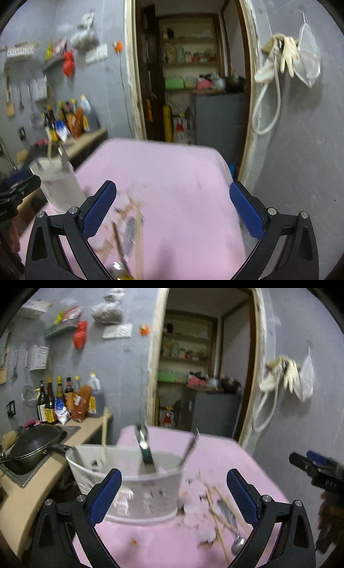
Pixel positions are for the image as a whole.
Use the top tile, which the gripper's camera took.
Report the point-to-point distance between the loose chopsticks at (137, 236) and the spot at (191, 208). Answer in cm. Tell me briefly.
Around 12.3 cm, point to point.

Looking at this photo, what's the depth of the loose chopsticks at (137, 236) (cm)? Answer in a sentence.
The loose chopsticks at (137, 236) sit about 20.3 cm away.

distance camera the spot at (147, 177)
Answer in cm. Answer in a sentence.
It's roughly 36.2 cm from the lens.

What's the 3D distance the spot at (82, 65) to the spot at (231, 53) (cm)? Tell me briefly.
roughly 160.5 cm

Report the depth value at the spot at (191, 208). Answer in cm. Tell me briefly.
Looks like 25.6 cm.

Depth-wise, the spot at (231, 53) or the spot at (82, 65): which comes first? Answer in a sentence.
The spot at (82, 65) sits closer.

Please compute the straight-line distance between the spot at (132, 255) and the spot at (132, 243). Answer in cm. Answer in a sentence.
That's roughly 2.7 cm.

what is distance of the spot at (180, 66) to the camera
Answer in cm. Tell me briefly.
Depth: 179.7 cm.

